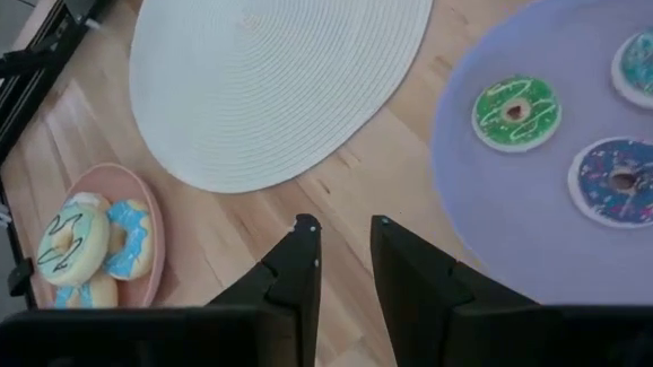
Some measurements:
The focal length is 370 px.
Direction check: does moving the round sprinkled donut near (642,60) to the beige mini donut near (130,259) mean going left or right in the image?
Left.
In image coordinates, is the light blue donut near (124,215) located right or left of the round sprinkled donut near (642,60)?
Left.
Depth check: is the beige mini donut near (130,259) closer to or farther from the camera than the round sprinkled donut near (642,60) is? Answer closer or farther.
Farther.
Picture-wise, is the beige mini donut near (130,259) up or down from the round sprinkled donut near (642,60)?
Down.
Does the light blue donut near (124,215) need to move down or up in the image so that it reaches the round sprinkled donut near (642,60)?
Up.
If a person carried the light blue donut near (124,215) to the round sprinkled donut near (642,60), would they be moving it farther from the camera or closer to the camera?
Closer.
